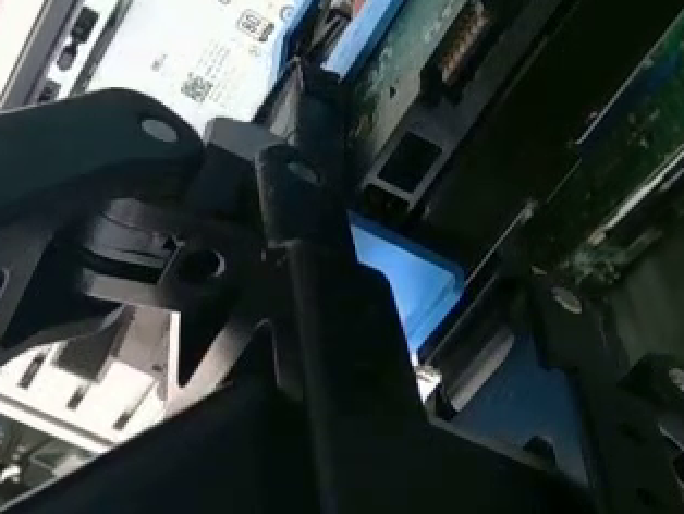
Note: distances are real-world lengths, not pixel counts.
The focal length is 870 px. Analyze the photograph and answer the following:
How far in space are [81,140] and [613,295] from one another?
489mm

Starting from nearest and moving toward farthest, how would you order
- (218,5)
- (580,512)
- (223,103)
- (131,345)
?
1. (580,512)
2. (218,5)
3. (223,103)
4. (131,345)

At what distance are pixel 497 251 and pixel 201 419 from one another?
0.071 meters

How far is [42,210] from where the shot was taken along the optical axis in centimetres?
9.0

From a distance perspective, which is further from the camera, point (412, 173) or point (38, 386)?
point (38, 386)

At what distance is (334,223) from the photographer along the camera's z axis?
4.24 inches

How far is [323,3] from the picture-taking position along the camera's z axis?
18.8 centimetres

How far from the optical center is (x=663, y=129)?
1.392ft

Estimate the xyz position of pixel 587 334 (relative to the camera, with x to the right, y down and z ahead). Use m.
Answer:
(0.034, 0.011, 0.122)

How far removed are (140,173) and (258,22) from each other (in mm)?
218

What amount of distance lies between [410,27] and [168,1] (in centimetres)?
18.7

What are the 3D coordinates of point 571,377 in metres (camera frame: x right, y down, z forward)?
(0.027, 0.014, 0.103)

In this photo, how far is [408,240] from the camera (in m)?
0.131

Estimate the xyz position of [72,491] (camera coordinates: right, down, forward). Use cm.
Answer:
(-2.1, 1.8, 6.7)

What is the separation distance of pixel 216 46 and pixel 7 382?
44.7cm

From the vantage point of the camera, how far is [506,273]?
0.436ft

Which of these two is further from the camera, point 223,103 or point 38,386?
point 38,386

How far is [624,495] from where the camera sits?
0.282 ft

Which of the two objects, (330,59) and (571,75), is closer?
(571,75)

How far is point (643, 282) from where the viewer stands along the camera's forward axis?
52.4 cm

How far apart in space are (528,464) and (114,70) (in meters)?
0.267

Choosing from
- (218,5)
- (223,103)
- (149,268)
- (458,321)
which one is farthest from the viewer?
(223,103)

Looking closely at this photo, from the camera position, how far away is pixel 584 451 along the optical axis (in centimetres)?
9.1
